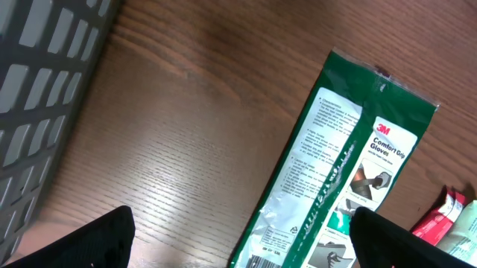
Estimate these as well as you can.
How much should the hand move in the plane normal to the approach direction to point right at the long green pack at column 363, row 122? 0.129 meters to the right / 0.027 meters down
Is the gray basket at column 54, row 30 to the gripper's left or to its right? left
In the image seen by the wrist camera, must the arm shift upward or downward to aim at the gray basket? up
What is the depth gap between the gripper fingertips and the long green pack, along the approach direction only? approx. 0.162 meters
